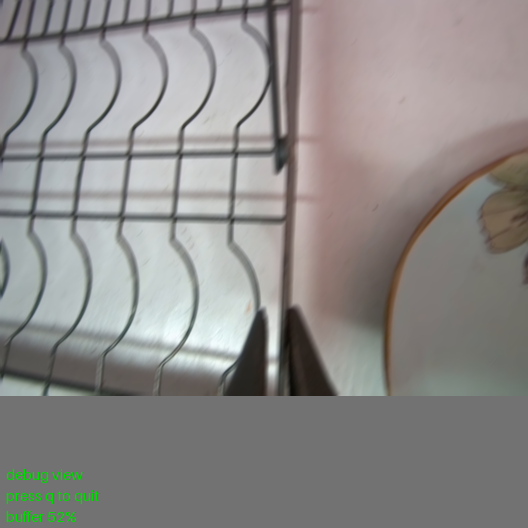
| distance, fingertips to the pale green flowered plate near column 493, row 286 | 12cm |
